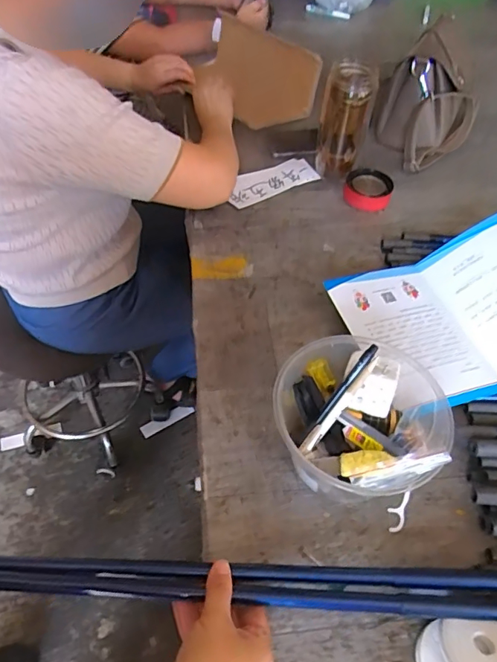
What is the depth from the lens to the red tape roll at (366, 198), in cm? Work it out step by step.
Edge pixels: (343, 190), (393, 190)
Physical span across the line of sight ≈ 8.2 cm
Span in pixels = 393 − 343 = 50 px
Focal length ≈ 500 px
Depth = focal length × physical span ÷ span in pixels = 500 × 8.2 ÷ 50 = 82.0 cm
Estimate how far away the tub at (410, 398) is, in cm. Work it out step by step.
Edge pixels: (275, 419), (453, 419)
Physical span across the line of sight ≈ 18.4 cm
Span in pixels = 453 − 275 = 178 px
Depth = focal length × physical span ÷ span in pixels = 500 × 18.4 ÷ 178 = 51.7 cm
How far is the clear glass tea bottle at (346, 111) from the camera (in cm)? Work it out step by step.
Edge pixels: (358, 61), (328, 177)
Physical span across the line of sight ≈ 19.2 cm
Span in pixels = √((358 − 328)² + (177 − 61)²) = 120 px
Depth = focal length × physical span ÷ span in pixels = 500 × 19.2 ÷ 120 = 80.0 cm
